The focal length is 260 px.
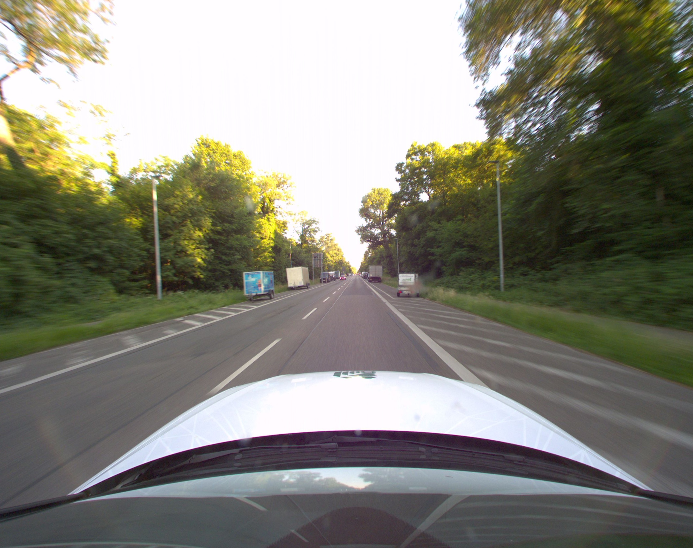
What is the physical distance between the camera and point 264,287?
18359 millimetres

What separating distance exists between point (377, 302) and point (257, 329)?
8.02 metres

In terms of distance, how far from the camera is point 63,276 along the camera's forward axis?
1361cm

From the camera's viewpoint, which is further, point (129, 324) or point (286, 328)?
point (129, 324)

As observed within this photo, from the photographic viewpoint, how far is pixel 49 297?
1087 cm

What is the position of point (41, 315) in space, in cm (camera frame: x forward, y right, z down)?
(1066, -1276, 174)

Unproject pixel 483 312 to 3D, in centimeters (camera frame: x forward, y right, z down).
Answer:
(970, 495, 147)

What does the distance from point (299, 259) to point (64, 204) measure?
43.6m

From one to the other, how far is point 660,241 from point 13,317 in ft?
84.7

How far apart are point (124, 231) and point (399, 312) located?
59.4ft

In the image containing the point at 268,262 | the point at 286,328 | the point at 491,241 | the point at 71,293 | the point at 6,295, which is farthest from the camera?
the point at 268,262

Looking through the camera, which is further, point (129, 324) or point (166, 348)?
point (129, 324)

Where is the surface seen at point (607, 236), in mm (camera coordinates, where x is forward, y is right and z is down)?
(13425, 13264, -1838)

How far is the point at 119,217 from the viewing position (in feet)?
57.1

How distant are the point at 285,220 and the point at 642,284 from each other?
140 feet

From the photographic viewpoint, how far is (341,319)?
29.7 feet

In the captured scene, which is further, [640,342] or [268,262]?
[268,262]

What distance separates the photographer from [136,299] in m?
15.8

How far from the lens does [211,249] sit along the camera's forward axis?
86.4ft

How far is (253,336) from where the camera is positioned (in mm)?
6924

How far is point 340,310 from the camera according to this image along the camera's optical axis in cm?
1133

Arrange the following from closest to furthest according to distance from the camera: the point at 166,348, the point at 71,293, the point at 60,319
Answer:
the point at 166,348 < the point at 60,319 < the point at 71,293

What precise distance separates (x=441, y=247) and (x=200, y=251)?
23.5 m
